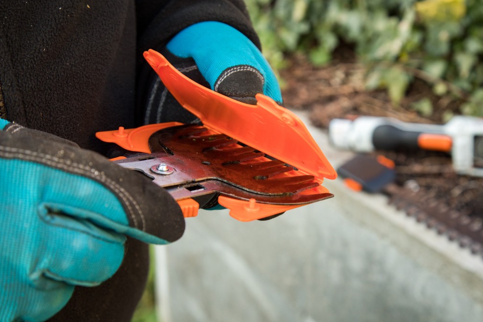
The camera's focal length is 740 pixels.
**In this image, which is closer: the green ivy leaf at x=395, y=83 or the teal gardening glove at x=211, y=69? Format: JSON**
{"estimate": "teal gardening glove"}

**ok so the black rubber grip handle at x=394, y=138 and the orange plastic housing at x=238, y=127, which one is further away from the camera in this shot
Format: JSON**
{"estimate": "black rubber grip handle"}

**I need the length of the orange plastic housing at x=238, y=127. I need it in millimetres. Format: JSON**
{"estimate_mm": 176}

